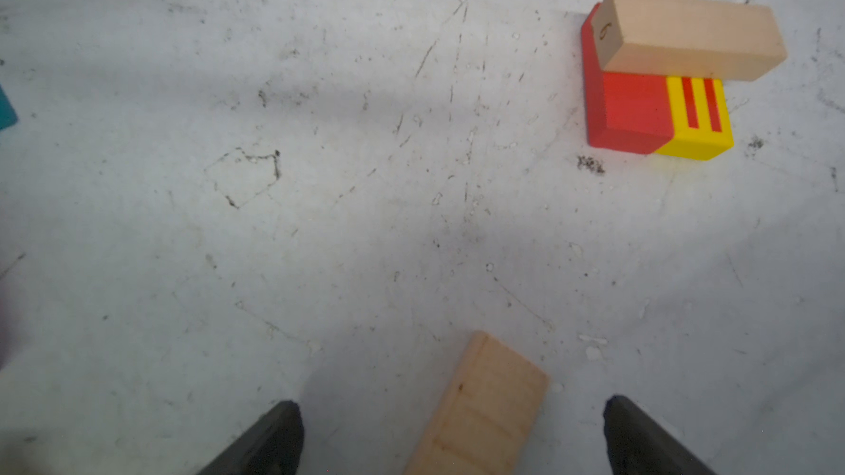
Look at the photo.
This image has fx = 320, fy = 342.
Printing this photo line by line beginning at the top, would the tan bar start printing earlier than the red-and-yellow striped block seen at column 636, row 114?
Answer: Yes
In the camera view, is neither 'the gripper is right of the tan bar' nor 'the tan bar is left of the gripper' false?
Answer: No
With sorted(objs, key=lambda o: o.x), would the tan bar appear after or before a detection at the image's centre column?
Answer: After
Does the red-and-yellow striped block seen at column 636, row 114 come before or after the image centre in a left-to-right scan?
Answer: After
